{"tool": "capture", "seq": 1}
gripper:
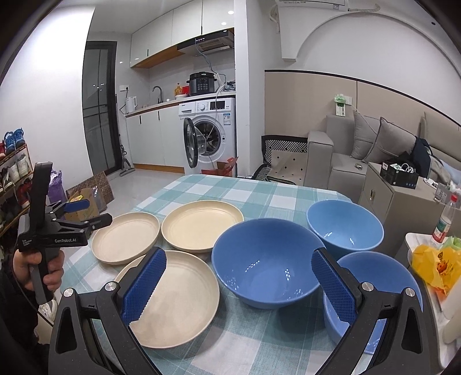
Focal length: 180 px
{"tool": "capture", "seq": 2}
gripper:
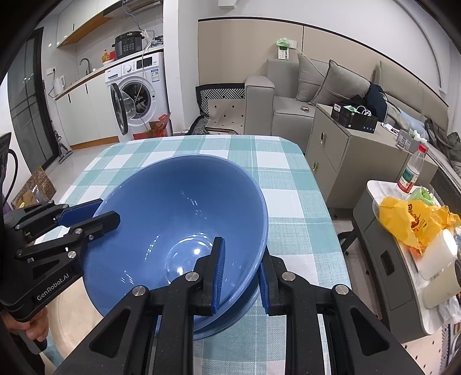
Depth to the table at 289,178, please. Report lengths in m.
0.38 m.
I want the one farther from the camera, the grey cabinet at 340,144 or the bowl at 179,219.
The grey cabinet.
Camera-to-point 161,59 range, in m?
0.96 m.
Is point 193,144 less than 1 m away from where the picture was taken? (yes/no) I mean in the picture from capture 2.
Yes.
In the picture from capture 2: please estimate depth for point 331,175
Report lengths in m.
0.69 m.
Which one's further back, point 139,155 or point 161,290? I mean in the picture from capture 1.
Point 139,155.
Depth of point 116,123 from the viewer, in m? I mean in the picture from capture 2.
1.39 m.
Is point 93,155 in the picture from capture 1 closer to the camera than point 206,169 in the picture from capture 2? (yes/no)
No.
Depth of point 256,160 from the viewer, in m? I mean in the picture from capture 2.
0.43 m.
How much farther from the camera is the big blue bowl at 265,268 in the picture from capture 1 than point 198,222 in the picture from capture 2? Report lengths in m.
0.11 m.
